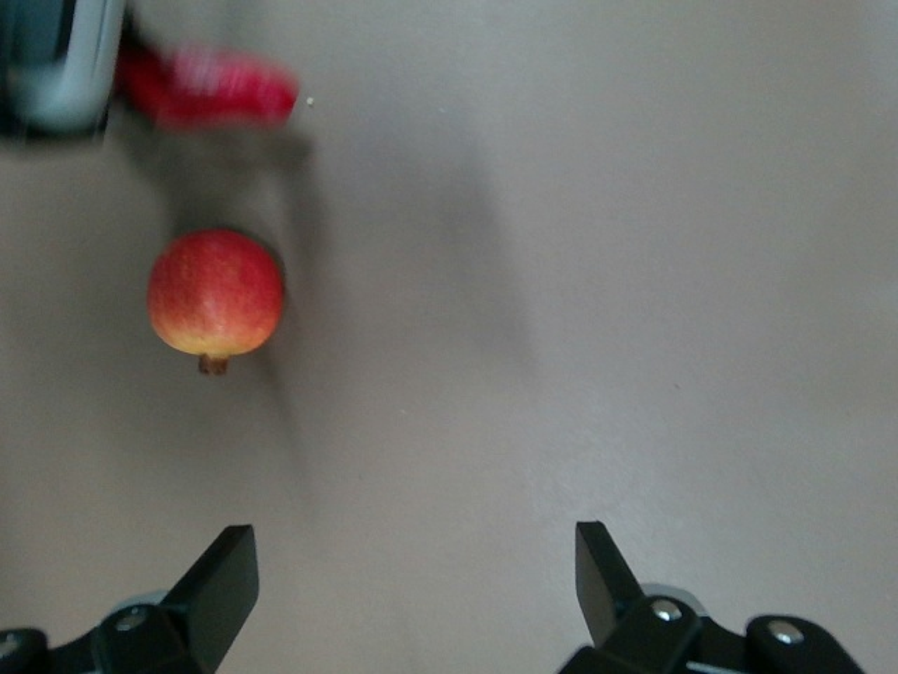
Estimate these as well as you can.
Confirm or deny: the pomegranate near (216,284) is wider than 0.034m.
yes
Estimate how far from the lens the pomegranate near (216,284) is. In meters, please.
0.300m
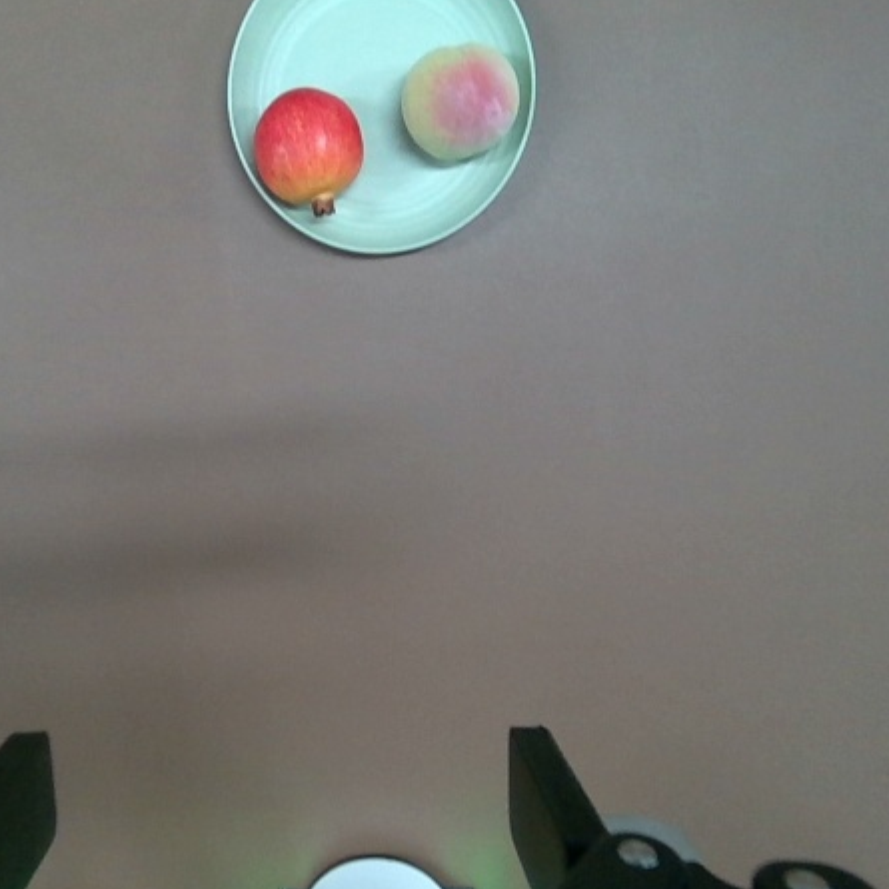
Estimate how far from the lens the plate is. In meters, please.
0.571m
